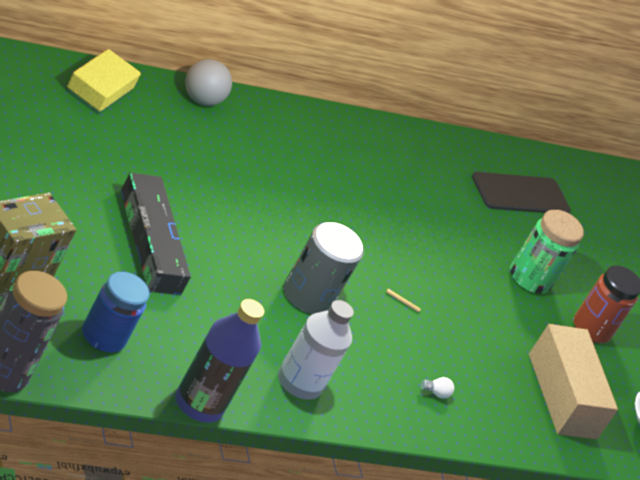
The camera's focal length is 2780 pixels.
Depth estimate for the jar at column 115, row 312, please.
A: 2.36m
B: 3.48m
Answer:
B: 3.48m
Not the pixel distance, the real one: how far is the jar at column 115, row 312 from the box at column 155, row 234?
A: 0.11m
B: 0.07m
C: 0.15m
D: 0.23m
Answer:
D: 0.23m
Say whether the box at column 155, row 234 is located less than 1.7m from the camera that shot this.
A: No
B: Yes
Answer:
A: No
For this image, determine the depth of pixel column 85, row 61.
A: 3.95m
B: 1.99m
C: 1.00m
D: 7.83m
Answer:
A: 3.95m
